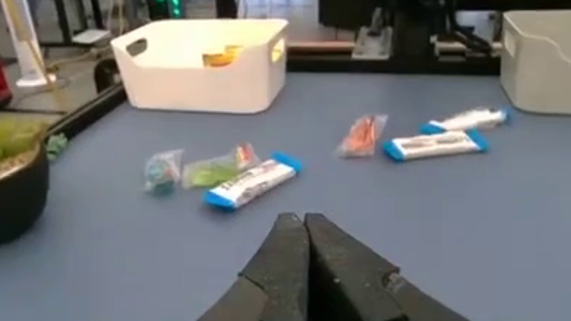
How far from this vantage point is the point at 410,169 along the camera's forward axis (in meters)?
0.412

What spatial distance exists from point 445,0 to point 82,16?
444.7cm

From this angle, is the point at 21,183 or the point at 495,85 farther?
the point at 495,85

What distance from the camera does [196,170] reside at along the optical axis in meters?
0.418

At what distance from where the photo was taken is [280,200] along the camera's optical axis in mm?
376

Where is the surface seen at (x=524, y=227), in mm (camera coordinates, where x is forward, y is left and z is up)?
(331, -163, -46)

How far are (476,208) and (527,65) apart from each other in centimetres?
21.8

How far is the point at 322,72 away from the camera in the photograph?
66.7cm

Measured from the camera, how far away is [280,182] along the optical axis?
1.308ft

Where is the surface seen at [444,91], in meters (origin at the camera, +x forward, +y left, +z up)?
(0.579, -0.189, 0.082)

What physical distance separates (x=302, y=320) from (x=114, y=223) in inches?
12.65

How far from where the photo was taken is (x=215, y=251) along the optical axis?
321mm

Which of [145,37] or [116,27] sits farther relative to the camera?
[116,27]

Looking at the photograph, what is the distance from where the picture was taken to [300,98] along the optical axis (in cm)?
57.7

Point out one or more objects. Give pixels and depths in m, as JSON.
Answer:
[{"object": "blue-and-white bars", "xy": [254, 181], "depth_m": 0.379}]

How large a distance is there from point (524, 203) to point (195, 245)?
0.796 ft

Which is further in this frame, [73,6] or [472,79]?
[73,6]

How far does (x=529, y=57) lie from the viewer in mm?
491
